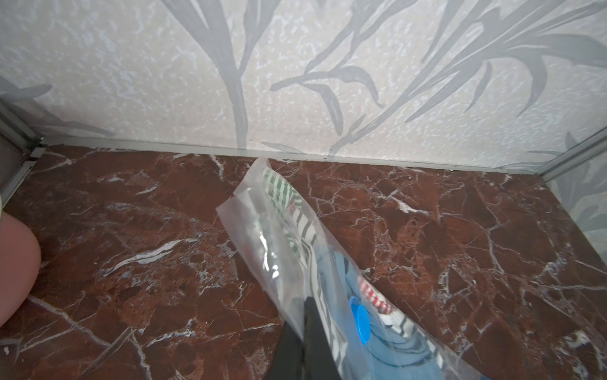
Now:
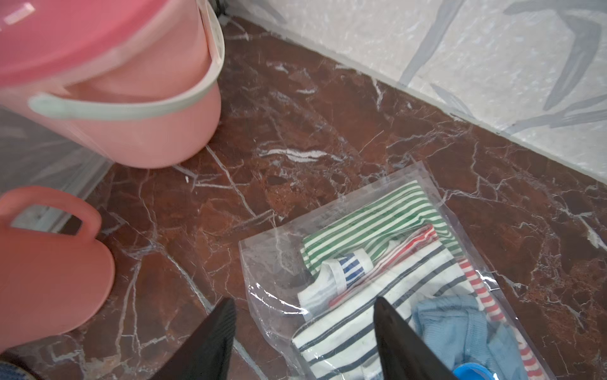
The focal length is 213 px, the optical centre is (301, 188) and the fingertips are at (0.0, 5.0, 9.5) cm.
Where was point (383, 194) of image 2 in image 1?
[243, 251]
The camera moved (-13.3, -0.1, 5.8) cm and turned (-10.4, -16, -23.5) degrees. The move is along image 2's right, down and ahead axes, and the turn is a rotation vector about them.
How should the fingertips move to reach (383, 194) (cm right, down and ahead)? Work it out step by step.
Same point in image 1: (243, 251)
Lens distortion: small
Without the rotation = (243, 251) rotated by (10.4, 16, 23.5) degrees = (292, 195)
Disparity in x = 292 - 383 = -91 px
Pixels from centre = 292 - 301 = -9 px
Depth = (focal length * move right - pixels from centre * move ahead) / disparity = (213 * (-13.3) - (-9) * 5.8) / (-91) = (-2832.9 - (-52.2)) / (-91) = -2780.7 / (-91) = 30.6 cm
Right of the camera = (x - centre x) * depth / focal length = (383 - 301) * 30.6 / 213 = 11.8 cm
Down from the camera = (y - centre y) * depth / focal length = (194 - 188) * 30.6 / 213 = 0.9 cm
Offset = (right, down, depth) - fingertips = (11.8, 0.9, 30.6) - (0.0, 5.0, 9.5) = (11.8, -4.1, 21.1) cm
Between the fingers? no
